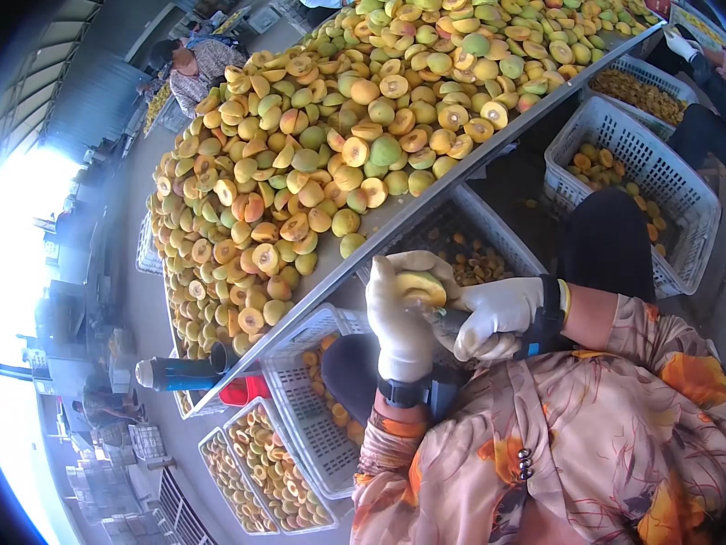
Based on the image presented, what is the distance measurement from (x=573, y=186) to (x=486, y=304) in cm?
52.3

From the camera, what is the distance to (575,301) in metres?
0.239

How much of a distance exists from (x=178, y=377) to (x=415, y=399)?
67.3cm

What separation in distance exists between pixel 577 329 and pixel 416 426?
22.5 centimetres

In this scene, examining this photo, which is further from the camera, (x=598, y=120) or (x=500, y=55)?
(x=598, y=120)

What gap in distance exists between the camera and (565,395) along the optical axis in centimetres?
19.1

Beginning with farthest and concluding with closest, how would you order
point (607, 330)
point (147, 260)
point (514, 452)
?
point (147, 260) → point (607, 330) → point (514, 452)

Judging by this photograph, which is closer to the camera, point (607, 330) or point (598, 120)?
point (607, 330)

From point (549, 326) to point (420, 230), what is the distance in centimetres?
71.3

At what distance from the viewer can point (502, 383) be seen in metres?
0.283

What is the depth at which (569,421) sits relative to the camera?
6.36 inches

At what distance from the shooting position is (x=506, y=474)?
165 millimetres

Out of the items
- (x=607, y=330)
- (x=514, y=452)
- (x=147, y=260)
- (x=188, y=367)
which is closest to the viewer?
(x=514, y=452)

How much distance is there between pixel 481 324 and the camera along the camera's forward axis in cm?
25.4

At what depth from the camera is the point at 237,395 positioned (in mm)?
1023

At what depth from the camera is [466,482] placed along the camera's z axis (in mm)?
179

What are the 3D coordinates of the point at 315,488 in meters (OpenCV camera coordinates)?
(-0.167, 0.679, 0.685)

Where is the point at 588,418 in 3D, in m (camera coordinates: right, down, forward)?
(0.180, 0.117, 0.146)

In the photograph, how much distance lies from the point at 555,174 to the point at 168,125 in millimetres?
4179

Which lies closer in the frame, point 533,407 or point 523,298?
point 533,407

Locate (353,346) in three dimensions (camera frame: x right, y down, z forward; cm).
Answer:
(-1.6, 12.3, 45.3)

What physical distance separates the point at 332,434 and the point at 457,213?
89.1 centimetres

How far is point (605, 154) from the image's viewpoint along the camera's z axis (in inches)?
23.79
